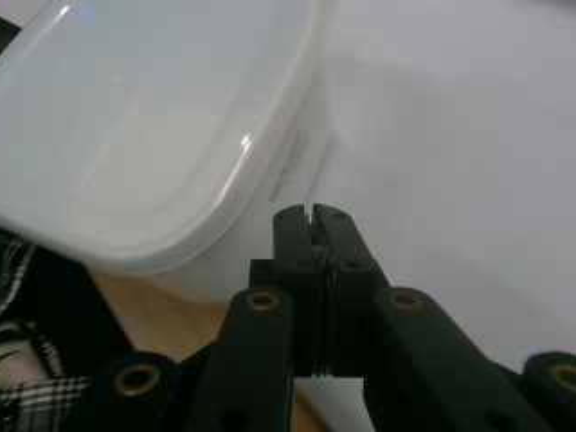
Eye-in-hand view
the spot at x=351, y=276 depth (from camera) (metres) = 0.08
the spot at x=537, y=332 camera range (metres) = 0.13
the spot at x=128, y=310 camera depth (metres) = 0.18
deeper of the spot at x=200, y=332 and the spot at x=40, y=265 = spot at x=40, y=265
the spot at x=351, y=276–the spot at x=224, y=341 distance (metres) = 0.03
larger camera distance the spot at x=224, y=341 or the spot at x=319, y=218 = spot at x=319, y=218
